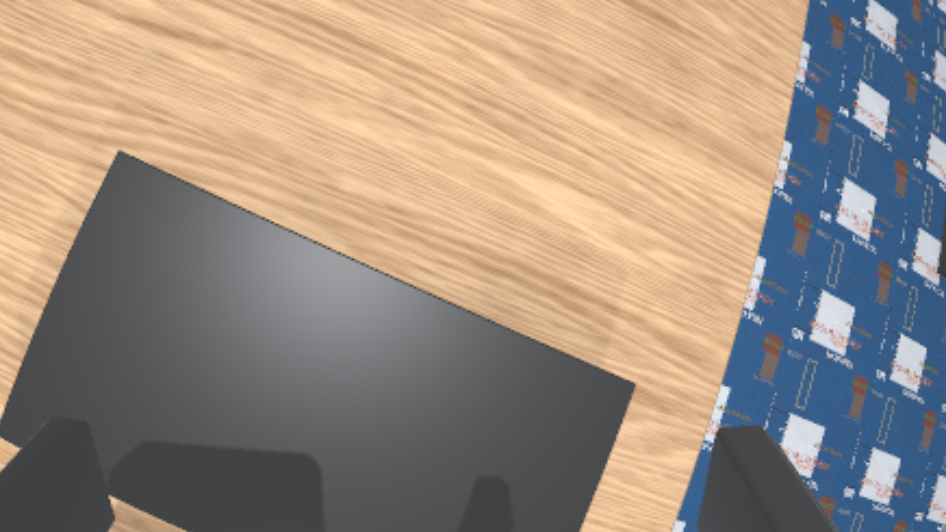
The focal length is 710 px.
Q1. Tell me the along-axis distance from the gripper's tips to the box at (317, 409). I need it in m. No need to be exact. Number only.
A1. 0.10

